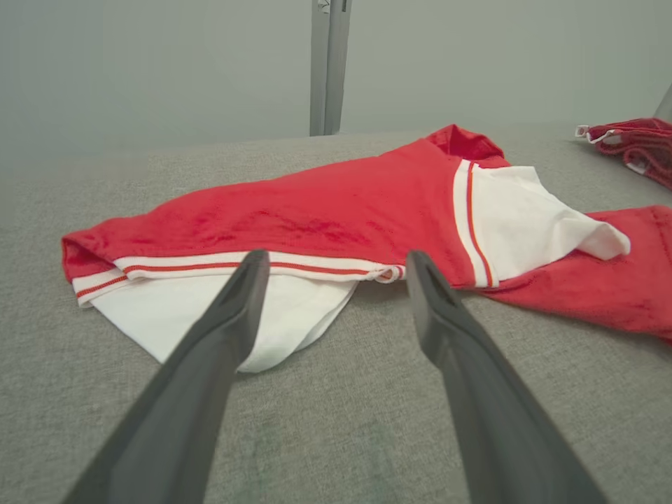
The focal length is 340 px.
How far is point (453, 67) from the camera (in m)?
0.660
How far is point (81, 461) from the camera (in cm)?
13.2
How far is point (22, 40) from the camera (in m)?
0.440
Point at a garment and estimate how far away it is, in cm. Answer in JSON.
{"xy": [434, 198], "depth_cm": 23.3}
